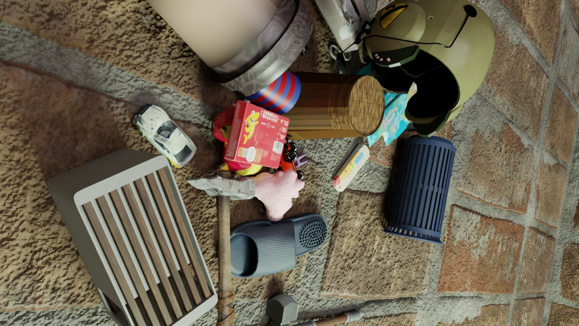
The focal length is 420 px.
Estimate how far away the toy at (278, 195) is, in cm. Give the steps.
Edge pixels: (254, 183), (305, 184)
Real span across the line of sight ≈ 9.0 cm
Apparent span = √((305 − 254)² + (184 − 183)²) = 51 px
Depth = focal length × real span ÷ apparent span = 420 × 9.0 ÷ 51 = 74.1 cm
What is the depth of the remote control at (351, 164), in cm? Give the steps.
Edge pixels: (367, 146), (335, 188)
Real span across the line of sight ≈ 11.8 cm
Apparent span = √((367 − 335)² + (188 − 146)²) = 53 px
Depth = focal length × real span ÷ apparent span = 420 × 11.8 ÷ 53 = 93.5 cm
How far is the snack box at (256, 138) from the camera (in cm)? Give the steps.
Edge pixels: (263, 108), (250, 164)
Real span across the line of sight ≈ 9.1 cm
Apparent span = √((263 − 250)² + (164 − 108)²) = 57 px
Depth = focal length × real span ÷ apparent span = 420 × 9.1 ÷ 57 = 67.1 cm
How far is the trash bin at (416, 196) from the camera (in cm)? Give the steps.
Edge pixels: (432, 136), (415, 238)
Real span across the line of sight ≈ 25.7 cm
Apparent span = √((432 − 415)² + (238 − 136)²) = 103 px
Depth = focal length × real span ÷ apparent span = 420 × 25.7 ÷ 103 = 104.8 cm
